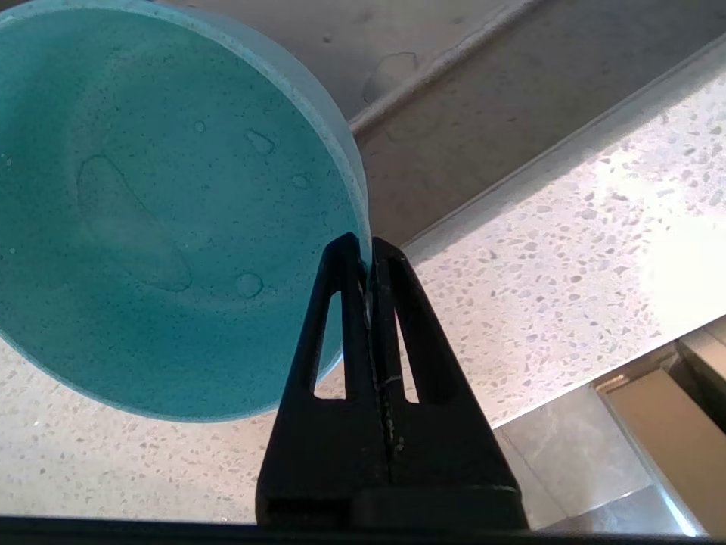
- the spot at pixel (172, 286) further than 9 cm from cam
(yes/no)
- Yes.
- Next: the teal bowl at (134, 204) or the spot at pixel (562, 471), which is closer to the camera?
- The teal bowl at (134, 204).
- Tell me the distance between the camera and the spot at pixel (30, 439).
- ~24.1 cm.
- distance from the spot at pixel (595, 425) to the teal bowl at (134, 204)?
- ~149.1 cm.
